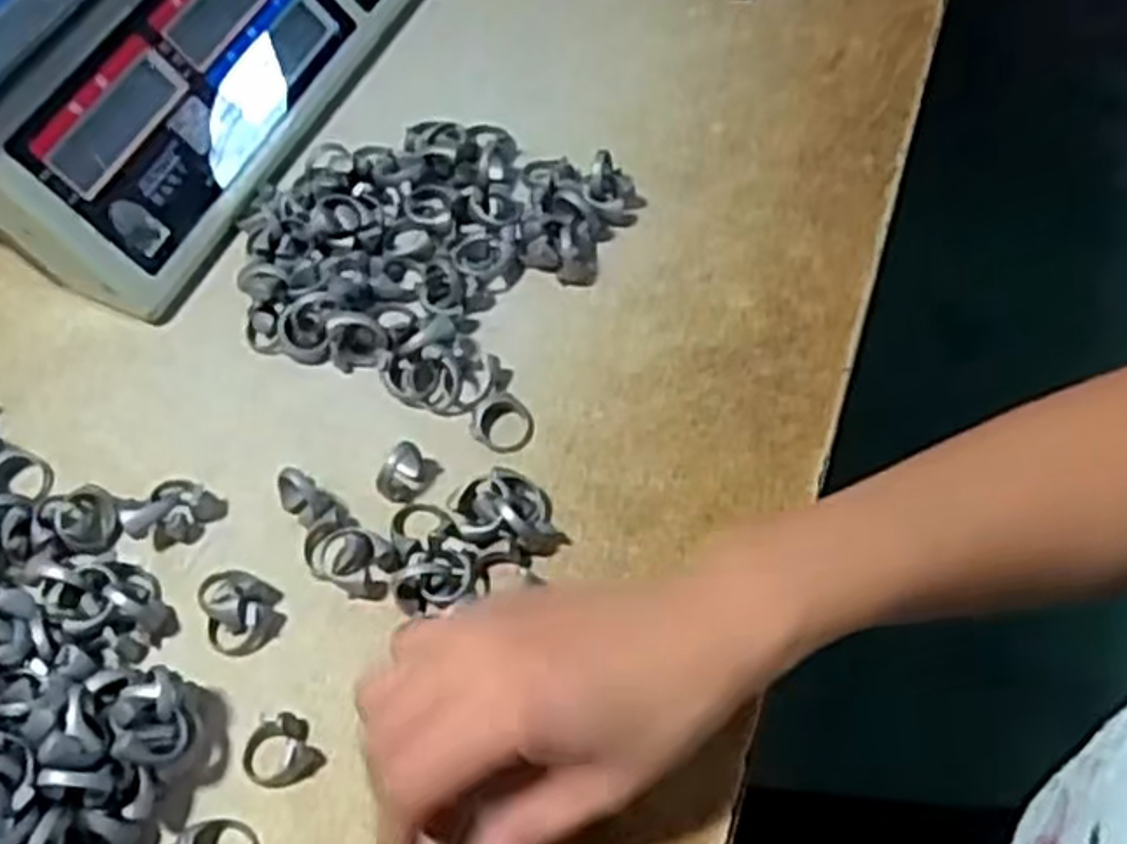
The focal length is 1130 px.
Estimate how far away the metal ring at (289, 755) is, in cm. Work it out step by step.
Opposite edges: (240, 764), (310, 732)
Physical size ≈ 2.6 cm
Apparent size = √((310 - 240)² + (764 - 732)²) = 77 px
Distance = focal length · physical size / apparent size = 1130 · 2.6 / 77 = 38.2 cm
